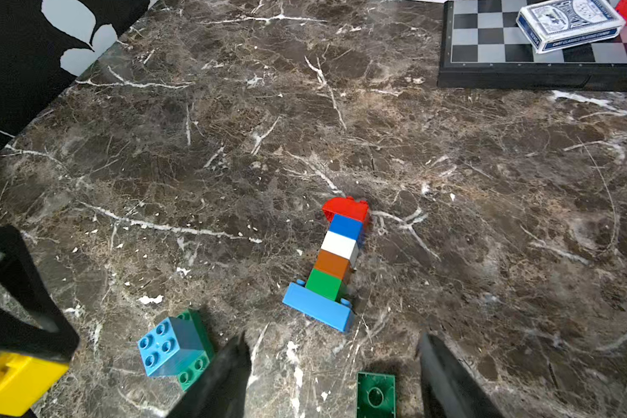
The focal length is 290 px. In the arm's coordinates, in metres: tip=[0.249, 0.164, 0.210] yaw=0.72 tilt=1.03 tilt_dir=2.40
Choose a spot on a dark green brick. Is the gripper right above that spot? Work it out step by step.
Dark green brick: at (375, 398)
Spot straight below the gripper: (372, 365)
Error right in the picture ~ 0.001 m
Error up in the picture ~ -0.023 m
Picture right, in the arm's axes = (cos(yaw), sin(yaw)) = (cos(0.72), sin(0.72)) = (0.752, 0.659)
Picture up, in the arm's axes = (-sin(yaw), cos(yaw)) = (-0.659, 0.752)
Move = error right * picture right + error up * picture up = 0.001 * (0.752, 0.659) + (-0.023) * (-0.659, 0.752) = (0.016, -0.017) m
New position = tip + move = (0.249, 0.164) + (0.016, -0.017) = (0.265, 0.147) m
Length of the move = sqrt(0.016**2 + (-0.017)**2) = 0.023 m
Lined up (within 0.02 m)? 0.023 >= 0.02, so no
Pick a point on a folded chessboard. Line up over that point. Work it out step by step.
Folded chessboard: at (482, 39)
Spot straight below the gripper: (372, 365)
Error right in the picture ~ 0.176 m
Error up in the picture ~ 0.354 m
Picture right, in the arm's axes = (cos(yaw), sin(yaw)) = (cos(0.72), sin(0.72)) = (0.752, 0.659)
Picture up, in the arm's axes = (-sin(yaw), cos(yaw)) = (-0.659, 0.752)
Move = error right * picture right + error up * picture up = 0.176 * (0.752, 0.659) + 0.354 * (-0.659, 0.752) = (-0.101, 0.382) m
New position = tip + move = (0.249, 0.164) + (-0.101, 0.382) = (0.148, 0.546) m
Length of the move = sqrt((-0.101)**2 + 0.382**2) = 0.395 m
Lined up before the move (within 0.02 m)? 0.395 >= 0.02, so no
